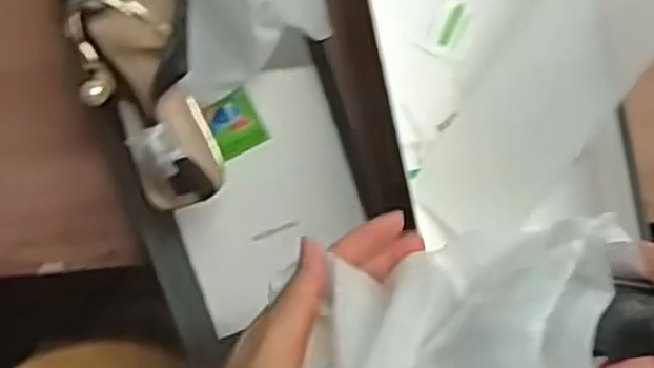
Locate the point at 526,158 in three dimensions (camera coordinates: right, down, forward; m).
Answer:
(0.146, -0.019, 0.526)

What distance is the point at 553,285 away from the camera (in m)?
0.343

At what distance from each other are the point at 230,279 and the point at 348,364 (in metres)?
0.262

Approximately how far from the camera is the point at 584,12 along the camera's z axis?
467 mm

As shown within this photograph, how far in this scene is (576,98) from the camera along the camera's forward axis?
19.30 inches

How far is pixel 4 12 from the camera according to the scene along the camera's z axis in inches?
22.82

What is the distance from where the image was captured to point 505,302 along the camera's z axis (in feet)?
1.155

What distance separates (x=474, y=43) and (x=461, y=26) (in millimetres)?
17

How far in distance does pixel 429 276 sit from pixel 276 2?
0.218 metres

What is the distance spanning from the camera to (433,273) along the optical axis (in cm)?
36.6

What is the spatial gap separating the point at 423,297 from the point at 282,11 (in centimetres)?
22.5

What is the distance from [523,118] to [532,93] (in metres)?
0.021

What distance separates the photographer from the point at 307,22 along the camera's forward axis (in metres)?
0.505

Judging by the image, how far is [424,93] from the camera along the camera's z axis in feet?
1.841

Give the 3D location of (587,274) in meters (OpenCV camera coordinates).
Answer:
(0.122, 0.042, 0.340)

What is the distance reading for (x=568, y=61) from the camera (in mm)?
486

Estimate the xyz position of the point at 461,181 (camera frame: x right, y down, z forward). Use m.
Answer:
(0.103, -0.003, 0.552)
